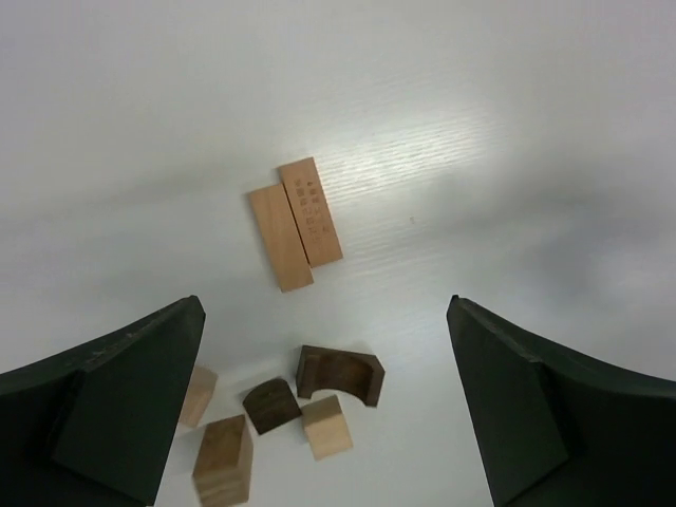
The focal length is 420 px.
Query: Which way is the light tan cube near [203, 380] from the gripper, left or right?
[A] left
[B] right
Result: [A] left
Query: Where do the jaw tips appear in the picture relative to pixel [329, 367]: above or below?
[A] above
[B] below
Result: [A] above
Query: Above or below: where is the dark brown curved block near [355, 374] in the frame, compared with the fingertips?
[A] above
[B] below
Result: [B] below
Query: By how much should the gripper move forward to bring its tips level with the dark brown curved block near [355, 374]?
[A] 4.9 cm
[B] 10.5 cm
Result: [A] 4.9 cm
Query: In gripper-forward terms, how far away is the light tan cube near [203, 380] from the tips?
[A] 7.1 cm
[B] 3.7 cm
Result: [B] 3.7 cm
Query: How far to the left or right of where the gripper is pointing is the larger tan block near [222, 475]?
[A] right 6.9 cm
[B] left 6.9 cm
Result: [B] left 6.9 cm
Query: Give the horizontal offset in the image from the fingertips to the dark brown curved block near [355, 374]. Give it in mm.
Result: Right 17 mm
